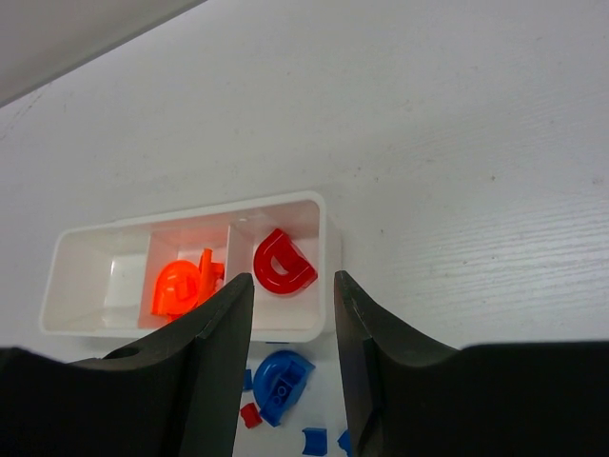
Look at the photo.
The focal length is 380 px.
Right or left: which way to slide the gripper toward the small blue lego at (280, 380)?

left

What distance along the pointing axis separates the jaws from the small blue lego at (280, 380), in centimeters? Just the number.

1.1

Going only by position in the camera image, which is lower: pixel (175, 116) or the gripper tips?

the gripper tips

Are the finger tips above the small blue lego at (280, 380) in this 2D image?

yes

